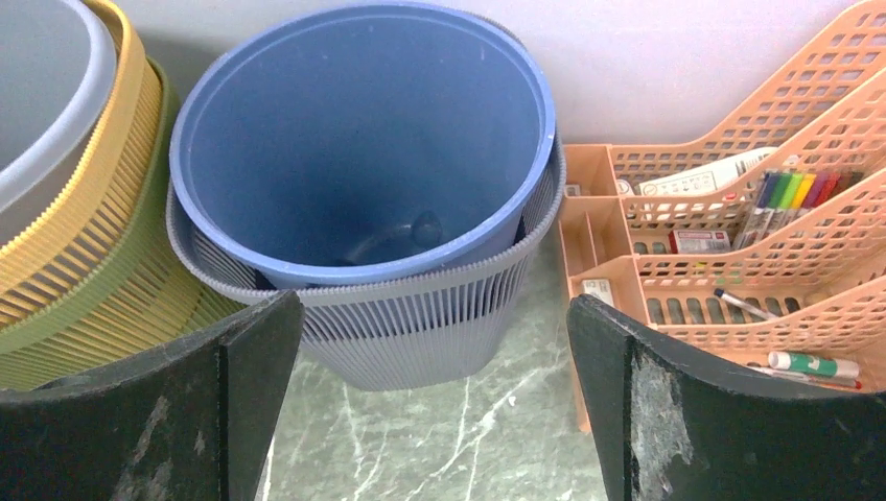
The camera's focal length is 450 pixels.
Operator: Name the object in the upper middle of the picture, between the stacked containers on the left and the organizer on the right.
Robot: A blue bin inside a grey slatted basket
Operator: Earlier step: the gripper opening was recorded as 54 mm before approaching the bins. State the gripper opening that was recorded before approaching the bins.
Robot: The gripper opening was recorded as 54 mm.
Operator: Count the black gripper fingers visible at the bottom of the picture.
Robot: Two
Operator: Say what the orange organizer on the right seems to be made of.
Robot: Plastic
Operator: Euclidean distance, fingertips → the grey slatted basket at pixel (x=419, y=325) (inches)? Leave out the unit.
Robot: 6.2
